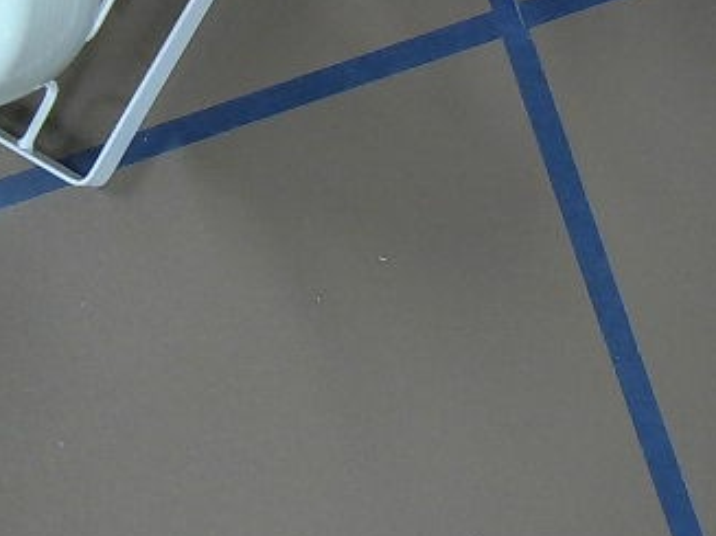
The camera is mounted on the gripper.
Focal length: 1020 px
I want to know how far point (487,108) is from the camera. Measure in centimeters. Use a full sentence. -> Relative to the camera, point (487,108) sits at a depth of 34.0 centimetres.
For this image, determine the depth of point (169,289). Measure in centimeters. Use a full sentence. -> Point (169,289) lies at roughly 35.9 centimetres from the camera.
From the camera, how far is point (484,7) in centimeters? Use a full sentence. -> Point (484,7) is at a depth of 33.8 centimetres.
Say how far point (384,469) is from point (101,79). Measure in centimeters. Use a full sentence. -> As the crow flies, point (384,469) to point (101,79) is 16.4 centimetres.
Tell me the distance from the camera to point (101,79). Measure in centimeters. Use a full sentence. -> Point (101,79) sits 35.9 centimetres from the camera.
Is point (384,469) more than 60 centimetres from where the picture was taken? Return a boolean. -> false
How far is point (143,478) away from point (487,108) in centimeters? Use a full sentence. -> The distance of point (143,478) from point (487,108) is about 17.2 centimetres.
